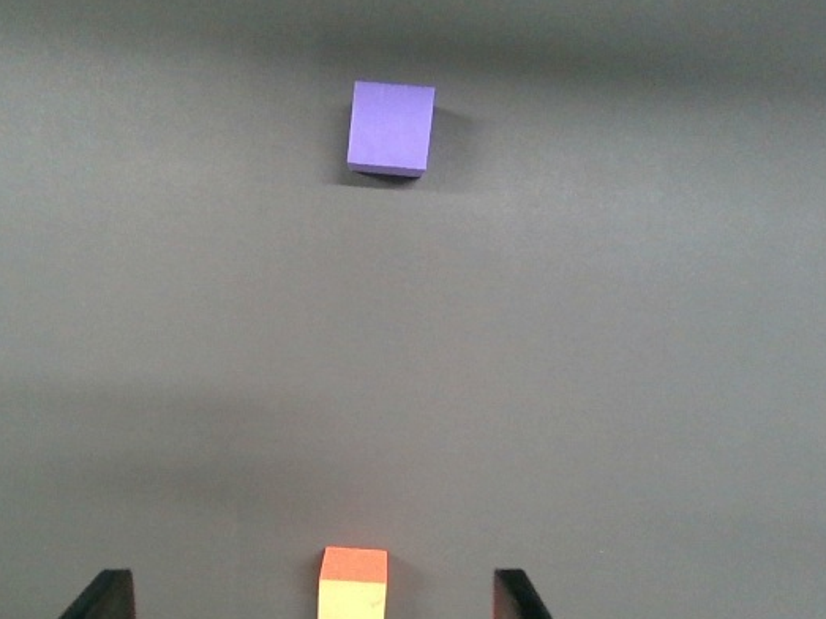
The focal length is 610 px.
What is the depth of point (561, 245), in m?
0.529
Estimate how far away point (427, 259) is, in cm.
54.0
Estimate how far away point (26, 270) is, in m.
0.568
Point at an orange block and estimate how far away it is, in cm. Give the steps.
Location: (351, 594)
Edges: (318, 593), (386, 598)
Span in the image = √((386 - 318)² + (598 - 593)²) = 68 px
Actual span ≈ 6.1 cm
Distance = focal length × actual span / span in the image = 610 × 6.1 / 68 = 54.7 cm
